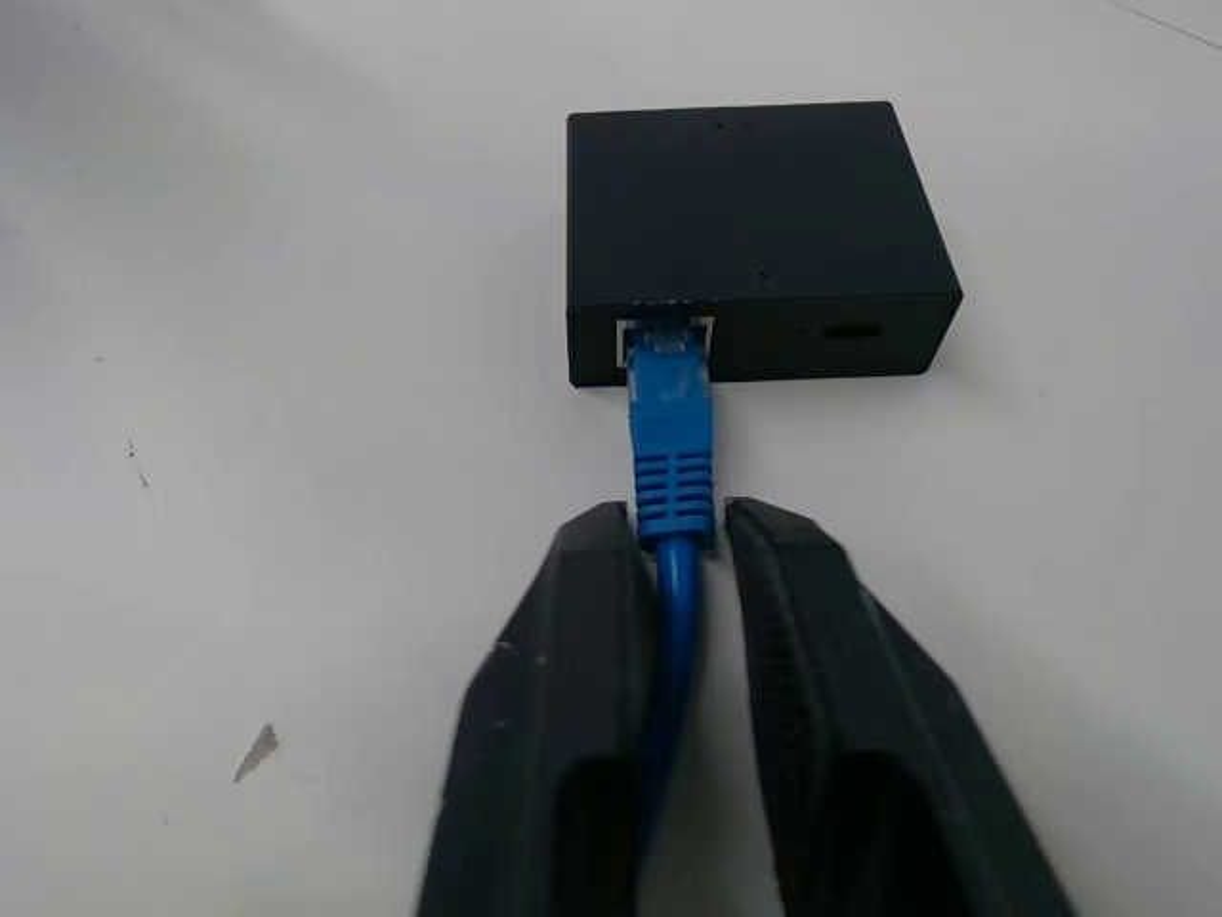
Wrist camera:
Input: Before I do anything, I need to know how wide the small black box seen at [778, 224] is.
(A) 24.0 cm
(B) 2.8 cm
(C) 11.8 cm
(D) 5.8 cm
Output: (D) 5.8 cm
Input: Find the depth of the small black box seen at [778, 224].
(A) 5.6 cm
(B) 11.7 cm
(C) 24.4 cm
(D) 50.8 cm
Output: (B) 11.7 cm
